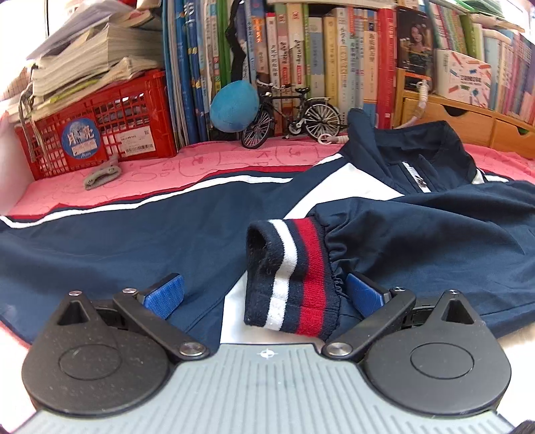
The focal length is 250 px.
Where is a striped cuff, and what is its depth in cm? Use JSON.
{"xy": [290, 295], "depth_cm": 11.8}
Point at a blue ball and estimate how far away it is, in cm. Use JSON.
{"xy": [234, 107], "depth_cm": 30.5}
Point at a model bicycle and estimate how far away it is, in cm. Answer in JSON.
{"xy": [318, 116], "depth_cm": 35.3}
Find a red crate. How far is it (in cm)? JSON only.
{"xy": [134, 104], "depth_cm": 30.3}
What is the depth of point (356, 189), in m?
0.212
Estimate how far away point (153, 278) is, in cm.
14.3
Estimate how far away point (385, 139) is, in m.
0.291
